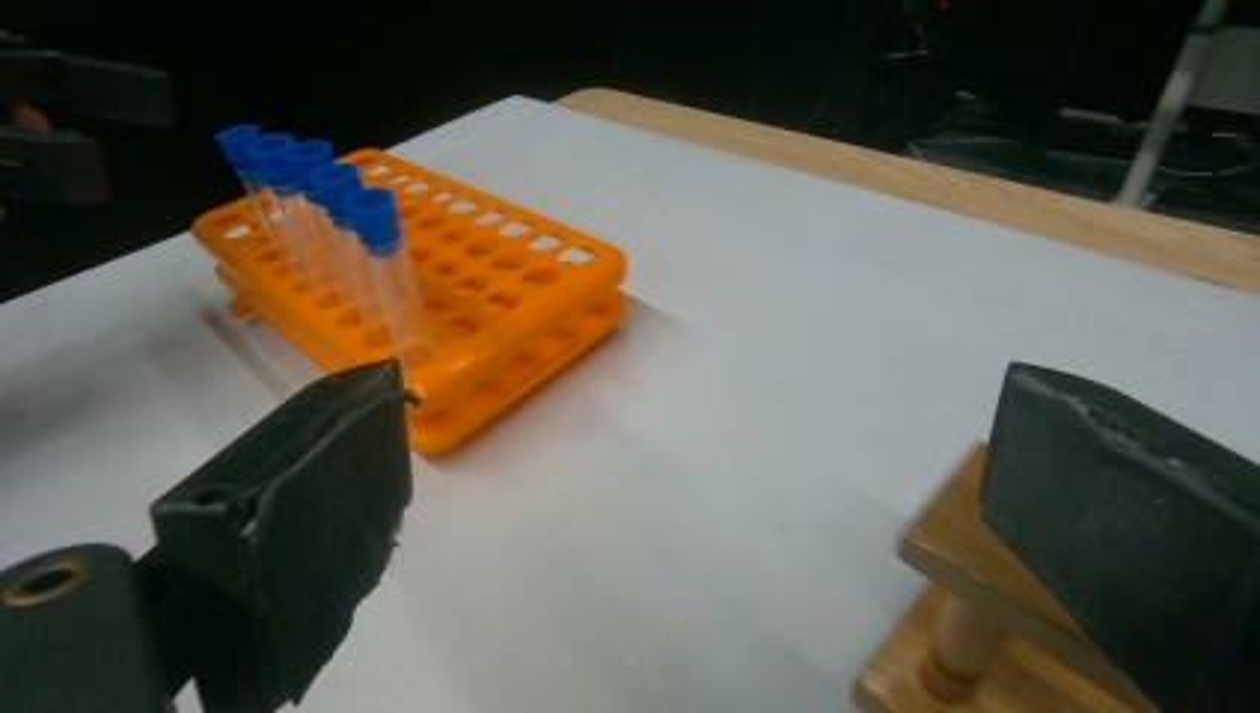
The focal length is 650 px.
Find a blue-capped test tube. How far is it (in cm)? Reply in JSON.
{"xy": [369, 203], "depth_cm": 21.4}
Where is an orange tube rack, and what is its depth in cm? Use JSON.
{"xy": [518, 274], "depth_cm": 29.2}
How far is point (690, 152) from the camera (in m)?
0.484
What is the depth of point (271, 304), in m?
0.309
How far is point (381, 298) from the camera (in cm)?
23.3
